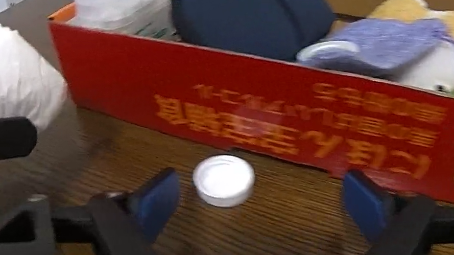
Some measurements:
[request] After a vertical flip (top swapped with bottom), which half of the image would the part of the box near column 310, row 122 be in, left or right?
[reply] right
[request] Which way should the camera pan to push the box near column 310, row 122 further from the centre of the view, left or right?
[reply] left
